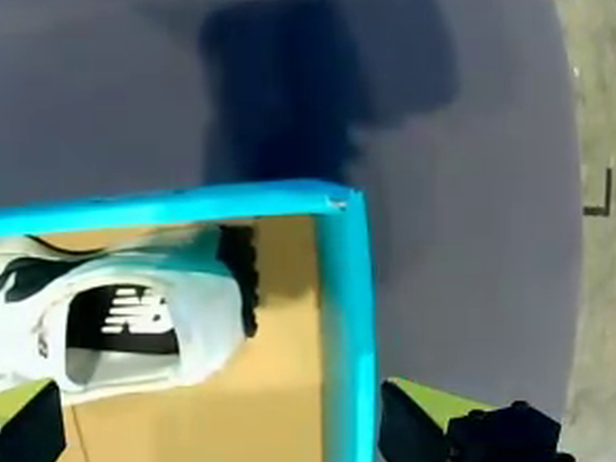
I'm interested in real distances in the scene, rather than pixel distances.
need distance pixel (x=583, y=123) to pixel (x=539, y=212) Approximately 105.3 centimetres
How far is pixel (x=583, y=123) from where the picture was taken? Approximately 111.9 centimetres
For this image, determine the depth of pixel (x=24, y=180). Approximately 29.6 centimetres
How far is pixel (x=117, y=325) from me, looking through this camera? Approximately 26.8 centimetres
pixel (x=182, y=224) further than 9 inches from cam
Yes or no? Yes
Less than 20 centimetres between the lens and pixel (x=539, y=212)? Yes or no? No
